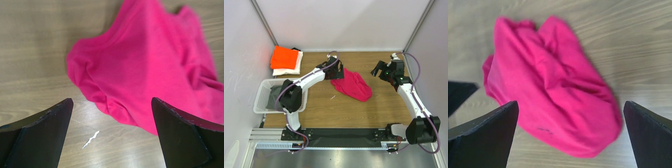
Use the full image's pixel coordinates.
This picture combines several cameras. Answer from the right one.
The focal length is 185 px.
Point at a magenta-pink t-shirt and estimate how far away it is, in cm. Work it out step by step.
Pixel: (554, 89)
Opposite edges: (499, 17), (592, 157)
Apparent size = √((592 - 499)² + (157 - 17)²) = 168 px
Actual size ≈ 32.4 cm
Depth = focal length × actual size / apparent size = 185 × 32.4 / 168 = 35.7 cm
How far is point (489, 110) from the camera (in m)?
0.467
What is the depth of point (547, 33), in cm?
35.1
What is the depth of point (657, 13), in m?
0.292
